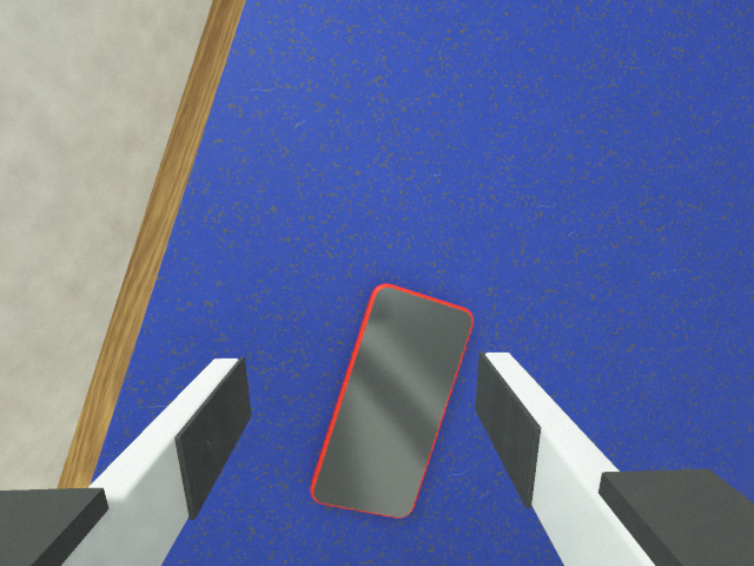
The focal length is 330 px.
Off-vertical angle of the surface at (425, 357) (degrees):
90
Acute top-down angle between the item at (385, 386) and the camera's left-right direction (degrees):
72
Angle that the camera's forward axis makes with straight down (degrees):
10
